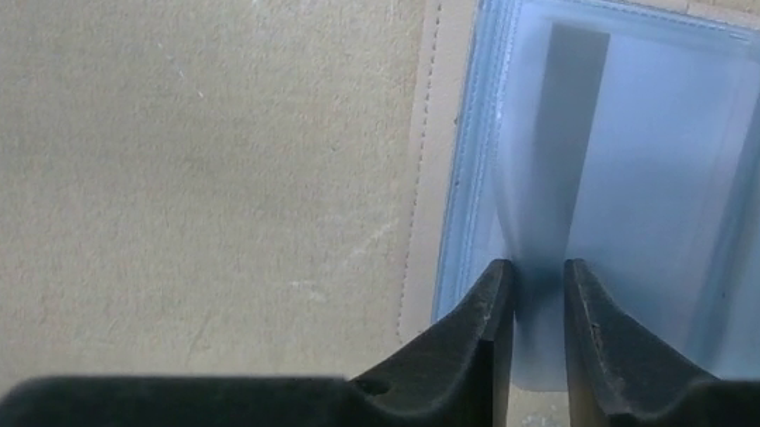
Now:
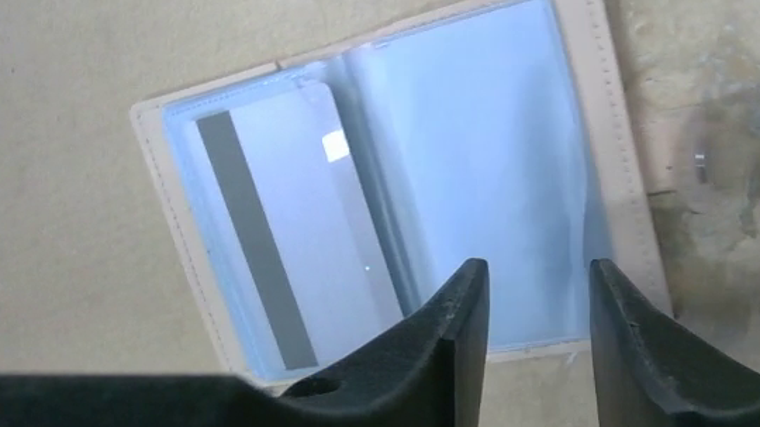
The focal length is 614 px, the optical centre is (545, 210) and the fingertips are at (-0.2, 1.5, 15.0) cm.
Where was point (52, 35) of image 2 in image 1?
out of view
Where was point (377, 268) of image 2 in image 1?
[695, 273]
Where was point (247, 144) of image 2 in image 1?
[610, 81]
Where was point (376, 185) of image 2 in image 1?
[751, 198]
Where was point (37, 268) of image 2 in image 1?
[120, 88]
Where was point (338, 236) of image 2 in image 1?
[673, 232]
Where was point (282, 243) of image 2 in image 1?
[583, 212]
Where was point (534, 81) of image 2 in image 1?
out of view
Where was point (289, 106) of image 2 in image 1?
[700, 68]
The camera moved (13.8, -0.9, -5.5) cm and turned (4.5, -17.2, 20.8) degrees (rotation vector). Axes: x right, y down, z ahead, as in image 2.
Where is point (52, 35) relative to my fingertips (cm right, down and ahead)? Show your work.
In image 1: out of view, so can't triangulate
Depth by eye ≈ 20.8 cm
Right of the camera ≈ -17.0 cm
Down from the camera ≈ -6.0 cm
From the fingertips = (right, down, depth) - fingertips = (-17.0, -6.0, 20.8) - (-0.2, 1.5, 15.0) = (-16.8, -7.5, 5.8) cm
Is that point where the fingertips would close? no
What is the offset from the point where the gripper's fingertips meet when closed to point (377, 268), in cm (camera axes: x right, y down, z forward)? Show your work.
In image 1: (695, 273)
Lens distortion: small
Corrected for the turn = (695, 273) rotated by (-4.5, 17.2, -20.8) degrees = (936, 231)
Parallax in x = 936 - 377 = 559 px
Pixels from centre = 936 - 545 = 391 px
Depth = (focal length · move right - pixels from centre · move ahead) / parallax = (614 · 13.8 - 391 · (-5.5)) / 559 = (8473.2 - (-2150.5)) / 559 = 10623.7 / 559 = 19.0 cm
Right of the camera = (x - centre x) · depth / focal length = (377 - 545) · 19.0 / 614 = -5.2 cm
Down from the camera = (y - centre y) · depth / focal length = (268 - 210) · 19.0 / 614 = 1.8 cm
From the fingertips = (right, down, depth) - fingertips = (-5.2, 1.8, 19.0) - (-0.2, 1.5, 15.0) = (-5.0, 0.3, 4.0) cm
Is that point where the fingertips would close? no
